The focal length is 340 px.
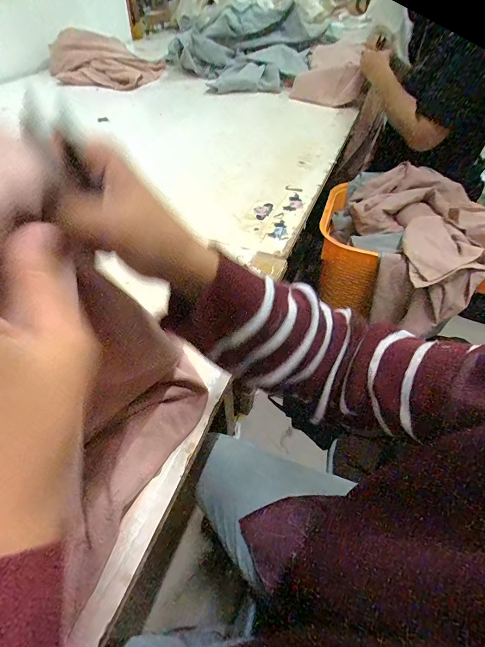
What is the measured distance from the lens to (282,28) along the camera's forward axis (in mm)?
1385

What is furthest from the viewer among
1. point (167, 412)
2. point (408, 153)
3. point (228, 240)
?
point (408, 153)

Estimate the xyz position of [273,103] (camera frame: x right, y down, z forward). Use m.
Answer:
(0.099, -0.700, 1.088)

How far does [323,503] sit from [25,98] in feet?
4.769

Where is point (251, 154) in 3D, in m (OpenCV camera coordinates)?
(0.024, -0.454, 0.918)

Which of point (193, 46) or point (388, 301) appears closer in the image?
point (388, 301)

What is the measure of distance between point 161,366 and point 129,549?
0.179 metres

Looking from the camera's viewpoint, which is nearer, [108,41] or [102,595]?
[102,595]

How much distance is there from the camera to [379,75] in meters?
1.013

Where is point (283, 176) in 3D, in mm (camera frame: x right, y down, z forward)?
(101, -357, 831)

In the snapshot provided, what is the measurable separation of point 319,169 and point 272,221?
0.245 meters

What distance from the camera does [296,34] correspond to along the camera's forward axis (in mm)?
1265

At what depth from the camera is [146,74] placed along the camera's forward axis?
128.1cm

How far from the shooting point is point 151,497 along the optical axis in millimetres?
345

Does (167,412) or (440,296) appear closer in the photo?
(167,412)

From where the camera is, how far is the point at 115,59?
4.245 feet

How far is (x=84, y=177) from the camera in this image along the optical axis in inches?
7.02

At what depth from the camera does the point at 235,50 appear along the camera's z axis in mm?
1269

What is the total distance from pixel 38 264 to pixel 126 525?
29.6cm

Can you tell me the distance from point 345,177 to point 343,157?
0.348 ft

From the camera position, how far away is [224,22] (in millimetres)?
1252

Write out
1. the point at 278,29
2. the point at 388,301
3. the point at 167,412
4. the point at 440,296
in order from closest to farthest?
the point at 167,412, the point at 440,296, the point at 388,301, the point at 278,29

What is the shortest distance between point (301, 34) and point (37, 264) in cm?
153.7
